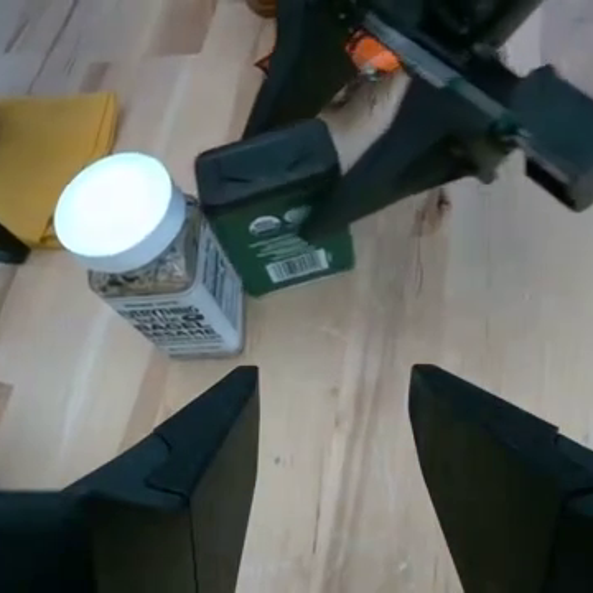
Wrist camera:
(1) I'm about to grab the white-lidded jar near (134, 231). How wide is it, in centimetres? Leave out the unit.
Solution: 4.9
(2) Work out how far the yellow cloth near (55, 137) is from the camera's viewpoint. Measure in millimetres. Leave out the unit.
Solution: 359
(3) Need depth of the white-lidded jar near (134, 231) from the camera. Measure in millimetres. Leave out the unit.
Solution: 180
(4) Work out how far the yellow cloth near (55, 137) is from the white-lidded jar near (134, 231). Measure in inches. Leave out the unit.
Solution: 8.8
